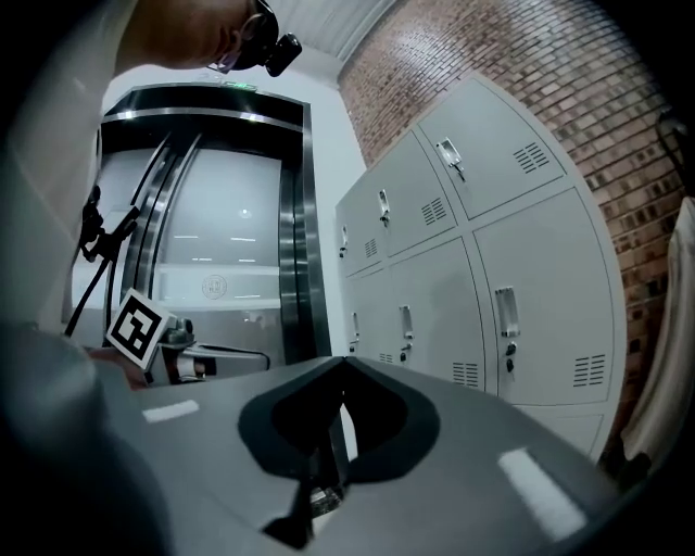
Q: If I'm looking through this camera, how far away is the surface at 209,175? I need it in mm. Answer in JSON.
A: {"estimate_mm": 715}
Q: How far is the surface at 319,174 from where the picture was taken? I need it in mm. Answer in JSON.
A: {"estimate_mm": 870}
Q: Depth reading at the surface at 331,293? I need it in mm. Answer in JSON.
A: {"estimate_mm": 736}
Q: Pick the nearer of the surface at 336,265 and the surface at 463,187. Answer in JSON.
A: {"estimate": "surface at 463,187"}
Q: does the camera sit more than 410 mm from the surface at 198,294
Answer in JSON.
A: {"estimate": true}
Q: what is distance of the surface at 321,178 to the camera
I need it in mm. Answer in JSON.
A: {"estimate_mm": 869}
